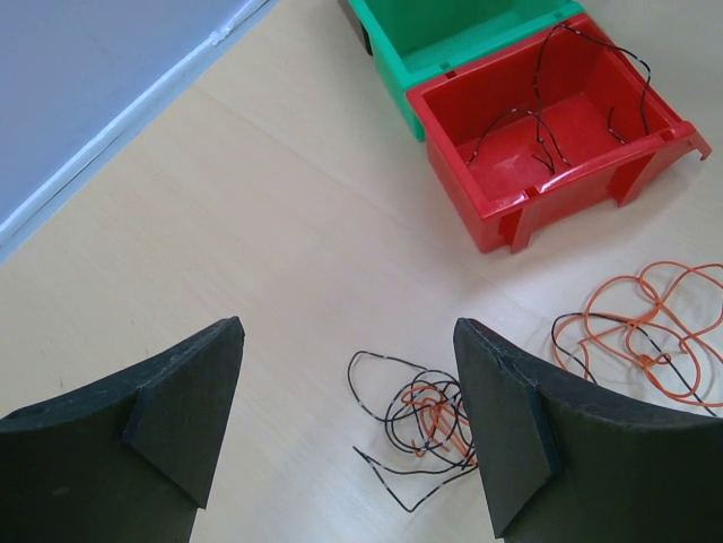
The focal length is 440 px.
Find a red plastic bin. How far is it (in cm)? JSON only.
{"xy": [601, 125], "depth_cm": 35.9}
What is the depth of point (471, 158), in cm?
37.0
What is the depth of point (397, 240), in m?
0.361
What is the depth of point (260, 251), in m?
0.381
